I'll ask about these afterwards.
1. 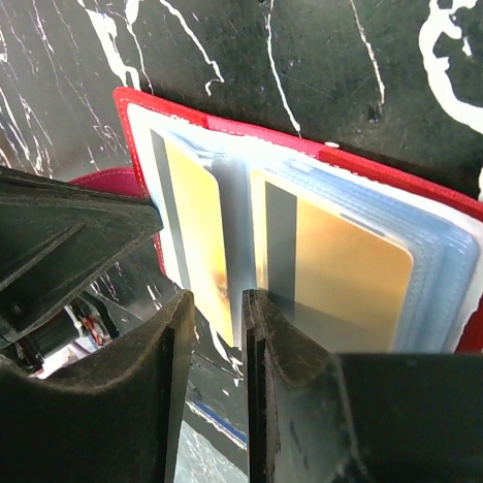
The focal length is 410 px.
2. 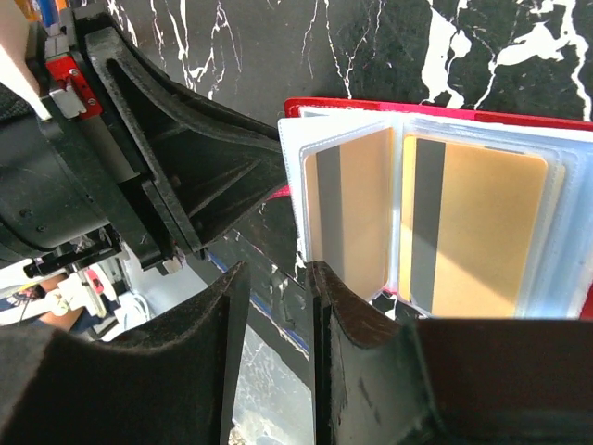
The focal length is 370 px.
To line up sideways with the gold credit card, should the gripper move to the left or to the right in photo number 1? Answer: right
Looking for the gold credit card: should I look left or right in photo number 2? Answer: right
